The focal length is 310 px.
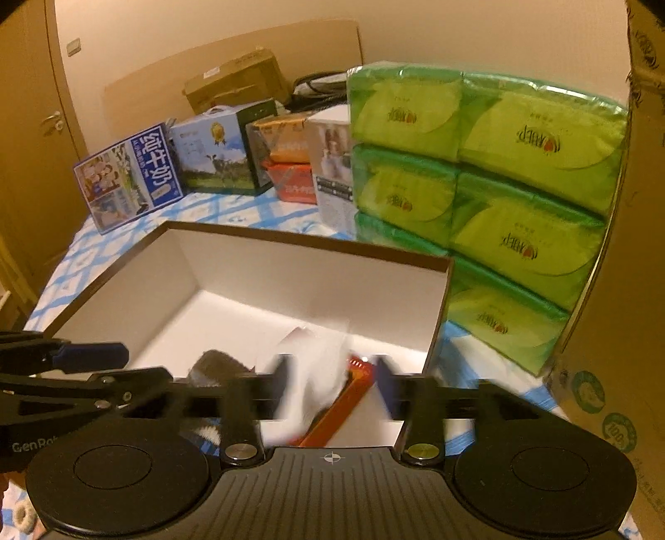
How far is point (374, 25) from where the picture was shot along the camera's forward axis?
1069mm

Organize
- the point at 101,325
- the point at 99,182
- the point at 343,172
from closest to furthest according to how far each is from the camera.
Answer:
the point at 101,325, the point at 343,172, the point at 99,182

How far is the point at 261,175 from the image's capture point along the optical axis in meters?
0.650

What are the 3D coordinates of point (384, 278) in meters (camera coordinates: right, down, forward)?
(0.043, -0.007, 0.251)

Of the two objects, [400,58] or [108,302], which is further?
[400,58]

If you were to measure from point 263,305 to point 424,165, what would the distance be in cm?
23.5

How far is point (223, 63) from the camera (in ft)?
3.453

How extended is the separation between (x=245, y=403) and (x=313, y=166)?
422mm

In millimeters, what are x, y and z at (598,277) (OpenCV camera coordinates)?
(183, -7, 155)

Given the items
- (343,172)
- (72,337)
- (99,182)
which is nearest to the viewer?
(72,337)

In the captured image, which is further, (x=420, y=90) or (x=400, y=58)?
(x=400, y=58)

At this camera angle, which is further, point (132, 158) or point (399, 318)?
point (132, 158)

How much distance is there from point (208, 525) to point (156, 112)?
5.372 ft

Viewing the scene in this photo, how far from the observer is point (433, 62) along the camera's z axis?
0.872m

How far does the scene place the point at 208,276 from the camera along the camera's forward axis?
384 mm

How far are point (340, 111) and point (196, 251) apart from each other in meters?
0.274

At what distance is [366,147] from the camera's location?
0.302 metres

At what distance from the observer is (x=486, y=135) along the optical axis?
196mm

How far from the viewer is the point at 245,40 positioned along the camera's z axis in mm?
1093

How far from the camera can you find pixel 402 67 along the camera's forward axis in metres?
0.226

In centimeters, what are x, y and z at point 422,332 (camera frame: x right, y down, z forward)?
(8.1, 4.1, 27.0)

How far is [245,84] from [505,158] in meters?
1.264

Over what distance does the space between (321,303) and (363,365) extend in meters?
0.074
